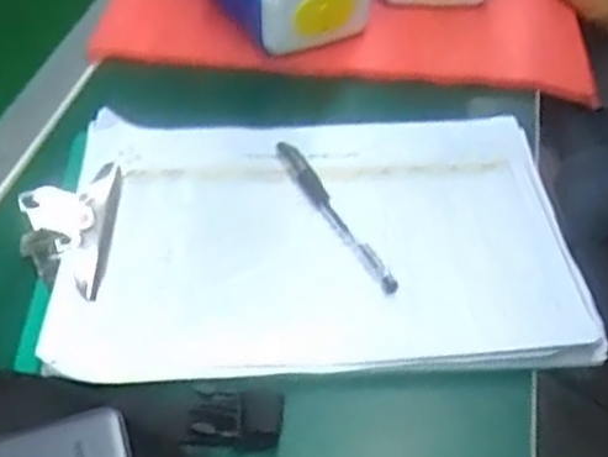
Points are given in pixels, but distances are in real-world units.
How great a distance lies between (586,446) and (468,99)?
2.468 ft

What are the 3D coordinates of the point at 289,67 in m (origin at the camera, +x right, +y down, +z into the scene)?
(-0.012, -0.131, 0.673)

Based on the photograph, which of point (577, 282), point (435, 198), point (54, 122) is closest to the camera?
point (577, 282)

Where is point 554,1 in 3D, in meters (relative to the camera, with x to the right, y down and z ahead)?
(0.217, -0.196, 0.712)

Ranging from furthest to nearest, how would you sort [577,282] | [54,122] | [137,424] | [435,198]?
[54,122] > [435,198] > [577,282] > [137,424]

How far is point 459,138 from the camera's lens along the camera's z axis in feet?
1.858

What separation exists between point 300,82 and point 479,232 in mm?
234

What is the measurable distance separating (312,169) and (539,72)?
20.8 centimetres

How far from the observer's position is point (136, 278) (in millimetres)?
491

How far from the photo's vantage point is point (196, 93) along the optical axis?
659 mm

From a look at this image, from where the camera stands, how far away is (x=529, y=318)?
459 millimetres

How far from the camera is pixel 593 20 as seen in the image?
0.740 metres

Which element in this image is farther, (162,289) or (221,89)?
(221,89)

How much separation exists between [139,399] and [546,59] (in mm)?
408

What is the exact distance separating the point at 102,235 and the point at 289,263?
4.51 inches

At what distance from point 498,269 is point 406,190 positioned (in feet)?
0.275

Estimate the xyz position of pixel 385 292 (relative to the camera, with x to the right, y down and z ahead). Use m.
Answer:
(0.048, 0.037, 0.483)

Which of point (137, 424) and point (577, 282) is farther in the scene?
point (577, 282)

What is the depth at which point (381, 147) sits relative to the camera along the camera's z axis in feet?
1.855

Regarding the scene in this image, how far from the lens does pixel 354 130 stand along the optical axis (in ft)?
1.898

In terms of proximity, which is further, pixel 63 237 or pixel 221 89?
pixel 221 89

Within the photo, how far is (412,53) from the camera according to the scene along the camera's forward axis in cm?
67.2

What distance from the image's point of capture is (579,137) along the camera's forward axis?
0.873m
